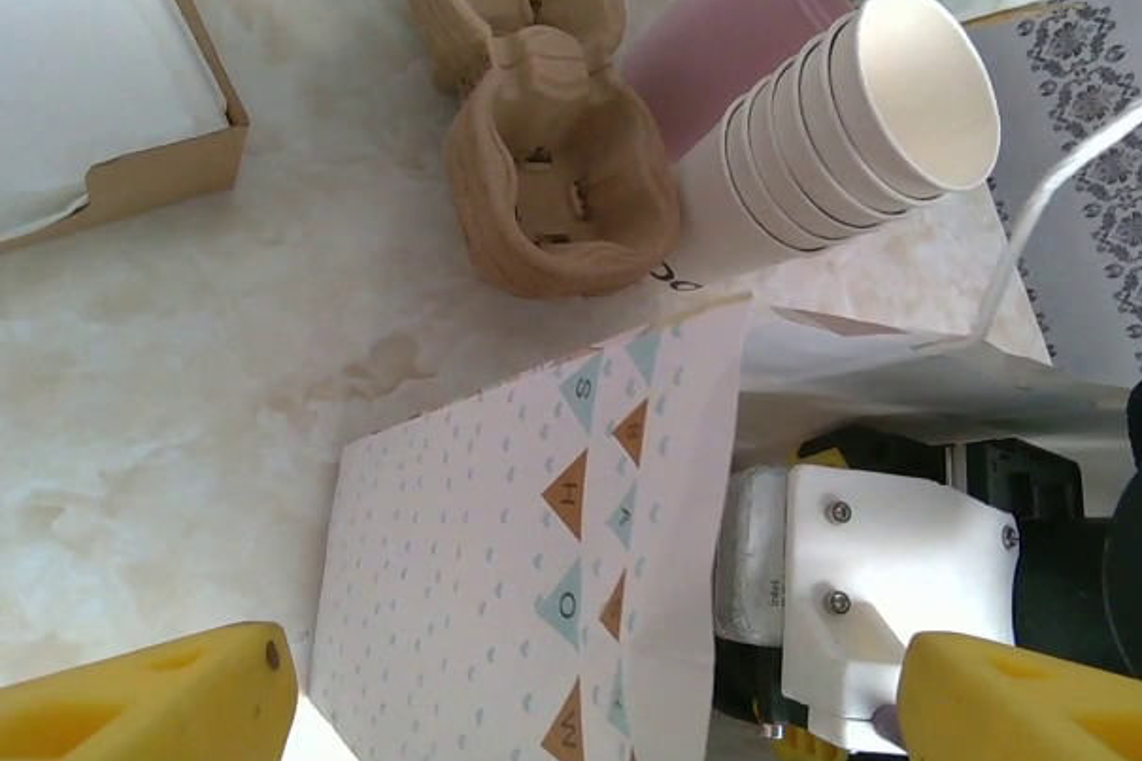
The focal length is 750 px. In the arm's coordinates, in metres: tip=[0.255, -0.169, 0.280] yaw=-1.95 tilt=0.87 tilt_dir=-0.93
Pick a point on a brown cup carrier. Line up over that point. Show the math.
Brown cup carrier: at (555, 159)
Where the gripper would land: (264, 607)
Error right in the picture ~ 0.110 m
Error up in the picture ~ 0.226 m
Picture right, in the arm's axes = (cos(yaw), sin(yaw)) = (cos(-1.95), sin(-1.95)) = (-0.370, -0.929)
Picture up, in the arm's axes = (-sin(yaw), cos(yaw)) = (0.929, -0.370)
Move = error right * picture right + error up * picture up = 0.110 * (-0.370, -0.929) + 0.226 * (0.929, -0.370) = (0.169, -0.186) m
New position = tip + move = (0.255, -0.169) + (0.169, -0.186) = (0.424, -0.355) m
Length of the move = sqrt(0.169**2 + (-0.186)**2) = 0.251 m
Already lined up (within 0.02 m)? 0.251 >= 0.02, so no
